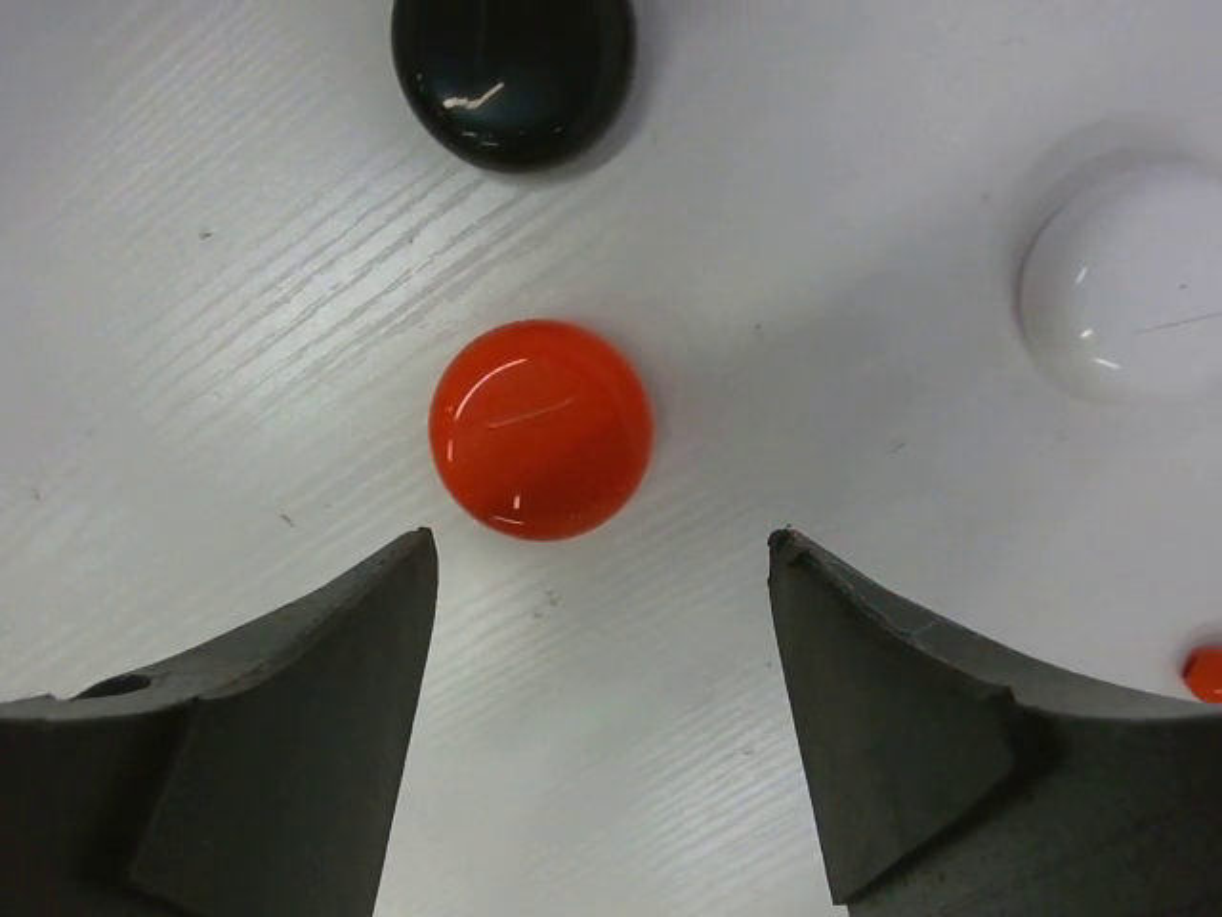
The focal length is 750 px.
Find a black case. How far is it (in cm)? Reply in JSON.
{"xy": [512, 67], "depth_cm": 14.2}
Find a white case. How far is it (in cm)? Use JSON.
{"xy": [1127, 277], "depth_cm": 14.9}
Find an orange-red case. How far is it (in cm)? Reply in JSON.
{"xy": [541, 428], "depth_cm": 16.0}
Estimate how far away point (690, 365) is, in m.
0.172
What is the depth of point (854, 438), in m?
0.175
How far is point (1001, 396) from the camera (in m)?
0.173
